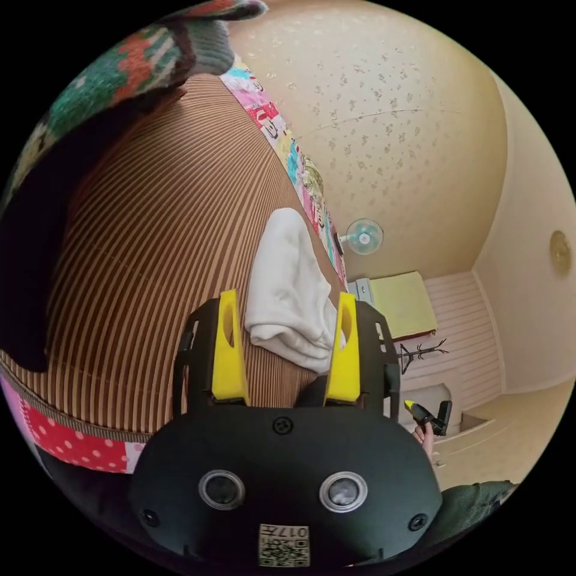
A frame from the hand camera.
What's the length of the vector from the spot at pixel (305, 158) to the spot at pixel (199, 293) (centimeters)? Looks like 149.2cm.
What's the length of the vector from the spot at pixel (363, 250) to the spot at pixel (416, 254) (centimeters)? Looks like 121.0cm.
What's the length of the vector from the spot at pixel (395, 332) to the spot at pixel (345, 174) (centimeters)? Looks like 217.1cm.
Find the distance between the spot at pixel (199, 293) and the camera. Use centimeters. Somewhere near 19.9cm.
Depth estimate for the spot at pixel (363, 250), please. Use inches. About 65.2in from the camera.
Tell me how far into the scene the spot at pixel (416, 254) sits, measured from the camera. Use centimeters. Close to 208.1cm.
